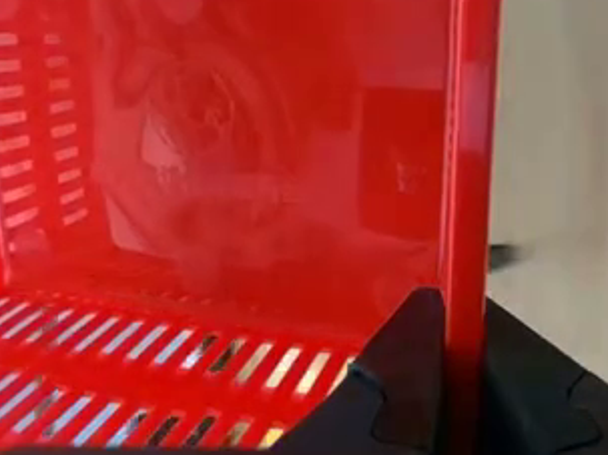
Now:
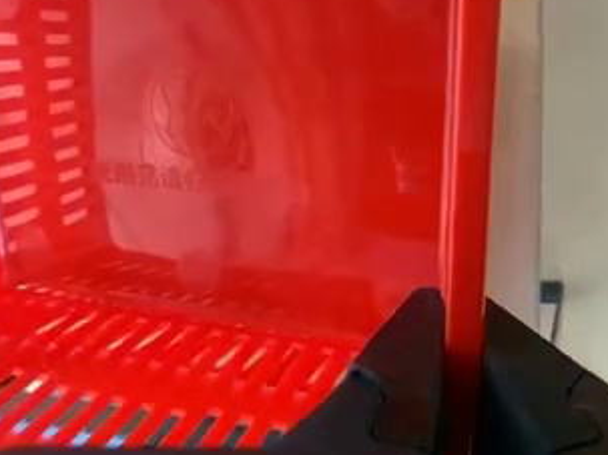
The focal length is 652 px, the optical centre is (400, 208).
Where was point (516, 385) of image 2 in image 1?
on the gripper
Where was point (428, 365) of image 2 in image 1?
on the gripper
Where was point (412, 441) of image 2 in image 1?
on the gripper
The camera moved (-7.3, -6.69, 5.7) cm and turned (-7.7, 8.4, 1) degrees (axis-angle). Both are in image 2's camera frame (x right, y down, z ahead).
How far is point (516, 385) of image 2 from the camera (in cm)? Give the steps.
In image 1: it moves with the camera, so can't triangulate
Depth: about 7.2 cm
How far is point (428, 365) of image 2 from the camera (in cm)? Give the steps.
In image 1: it moves with the camera, so can't triangulate
Depth: about 7.6 cm
